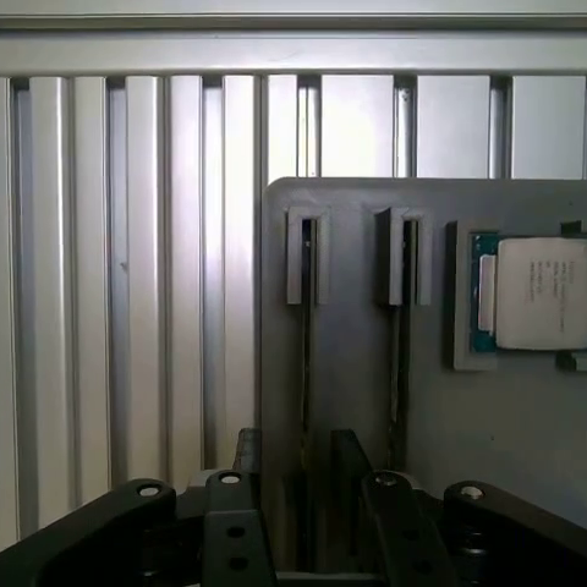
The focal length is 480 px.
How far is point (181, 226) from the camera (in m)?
0.204
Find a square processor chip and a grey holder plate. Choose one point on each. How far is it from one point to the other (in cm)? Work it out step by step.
Square processor chip: at (541, 294), depth: about 17.8 cm
Grey holder plate: at (358, 246), depth: about 19.1 cm
Offset across the image: about 6.8 cm
Depth offset = 19.1 - 17.8 = 1.3 cm
Total distance = sqrt(offset across the image^2 + depth offset^2) = sqrt(6.8^2 + 1.3^2) = 6.9 cm
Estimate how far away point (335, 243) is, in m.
0.191
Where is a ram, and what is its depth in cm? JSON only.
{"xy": [306, 356], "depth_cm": 19.3}
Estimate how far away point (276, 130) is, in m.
0.201
